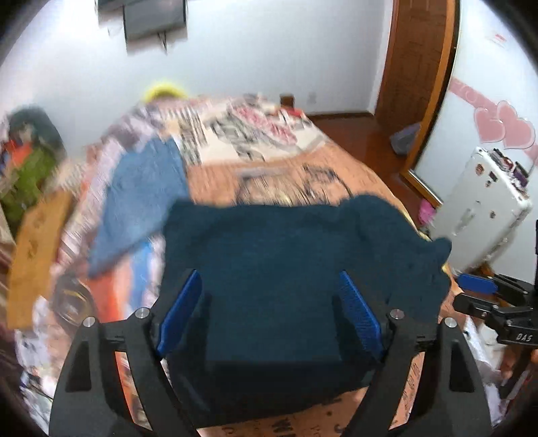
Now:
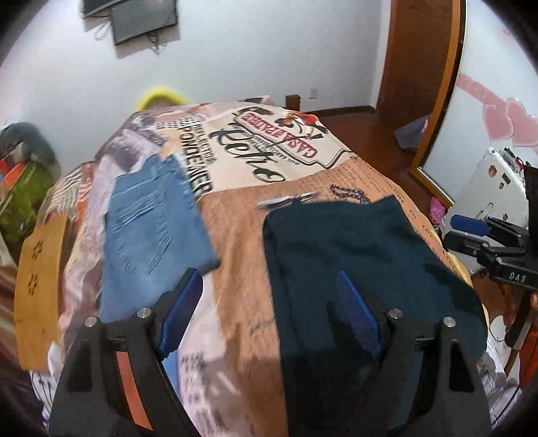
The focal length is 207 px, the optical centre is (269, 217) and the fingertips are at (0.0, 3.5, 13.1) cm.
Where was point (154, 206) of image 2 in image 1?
[150, 175]
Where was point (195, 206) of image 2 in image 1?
[183, 174]
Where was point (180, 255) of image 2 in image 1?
[165, 211]
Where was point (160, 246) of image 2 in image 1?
[150, 205]
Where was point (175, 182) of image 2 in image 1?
[170, 158]
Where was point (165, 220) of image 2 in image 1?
[158, 186]
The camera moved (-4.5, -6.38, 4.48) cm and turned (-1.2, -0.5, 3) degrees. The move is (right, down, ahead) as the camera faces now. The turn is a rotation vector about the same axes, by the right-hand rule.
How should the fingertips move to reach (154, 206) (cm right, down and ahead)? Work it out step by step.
Same point in image 1: (150, 175)
Lens distortion: too large to triangulate
Depth by eye ≈ 30.8 cm
Right of the camera ≈ -19.3 cm
Down from the camera ≈ -1.9 cm
Offset = (right, down, depth) − fingertips = (-19.3, -1.9, 30.8) − (0.0, 3.5, 13.1) = (-19.3, -5.4, 17.7) cm
Between the fingers? no
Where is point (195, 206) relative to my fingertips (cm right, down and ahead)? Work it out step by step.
Same point in image 1: (183, 174)
Lens distortion: too large to triangulate
Depth by eye ≈ 29.9 cm
Right of the camera ≈ -11.3 cm
Down from the camera ≈ -1.7 cm
Offset = (right, down, depth) − fingertips = (-11.3, -1.7, 29.9) − (0.0, 3.5, 13.1) = (-11.3, -5.2, 16.8) cm
Between the fingers? no
